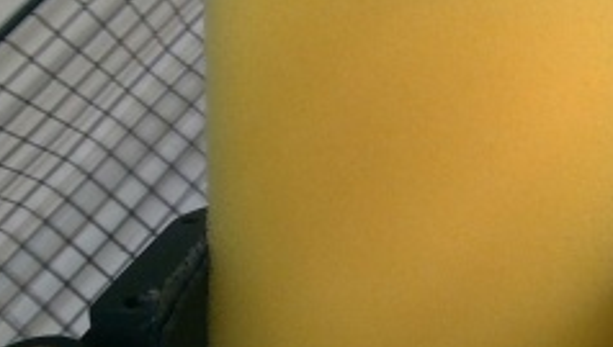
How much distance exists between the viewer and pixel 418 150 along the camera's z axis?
0.070m

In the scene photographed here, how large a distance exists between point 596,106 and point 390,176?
0.028 m

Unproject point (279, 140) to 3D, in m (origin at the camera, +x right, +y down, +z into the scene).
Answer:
(-0.003, -0.004, 0.072)

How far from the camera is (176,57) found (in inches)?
10.42

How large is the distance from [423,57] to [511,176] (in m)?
0.019

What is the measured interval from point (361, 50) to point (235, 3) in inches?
0.69

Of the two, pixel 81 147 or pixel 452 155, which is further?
pixel 81 147

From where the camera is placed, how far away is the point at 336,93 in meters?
0.071

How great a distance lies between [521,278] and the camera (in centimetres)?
6.9

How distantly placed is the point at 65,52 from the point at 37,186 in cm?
6.2

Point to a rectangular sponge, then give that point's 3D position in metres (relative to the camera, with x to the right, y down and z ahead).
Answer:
(436, 227), at (0.017, 0.007, 0.070)

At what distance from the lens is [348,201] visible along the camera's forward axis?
0.071 metres

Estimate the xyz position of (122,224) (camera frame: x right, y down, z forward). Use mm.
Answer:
(-78, 22, 251)

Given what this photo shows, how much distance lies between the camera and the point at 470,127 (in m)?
0.069

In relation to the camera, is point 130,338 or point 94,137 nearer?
point 130,338

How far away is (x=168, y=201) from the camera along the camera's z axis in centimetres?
25.1

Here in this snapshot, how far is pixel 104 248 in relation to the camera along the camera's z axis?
0.819ft
